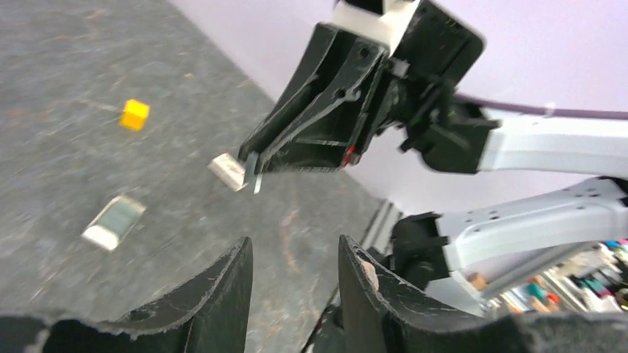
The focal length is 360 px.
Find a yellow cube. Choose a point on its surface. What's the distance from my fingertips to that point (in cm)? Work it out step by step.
Where the fingertips would meet: pixel (294, 244), depth ≈ 14.9 cm
Yellow cube: pixel (134, 115), depth ≈ 45.3 cm
Ahead = object depth − fingertip depth = 45.3 − 14.9 = 30.4 cm
Right of the fingertips ≈ -20.7 cm
Down from the fingertips ≈ -12.6 cm
Distance = √(ahead² + right² + down²) = √(30.4² + (-20.7)² + (-12.6)²) = 38.9 cm
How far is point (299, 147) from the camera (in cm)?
26.2
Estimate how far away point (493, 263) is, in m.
0.78
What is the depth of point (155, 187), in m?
0.43
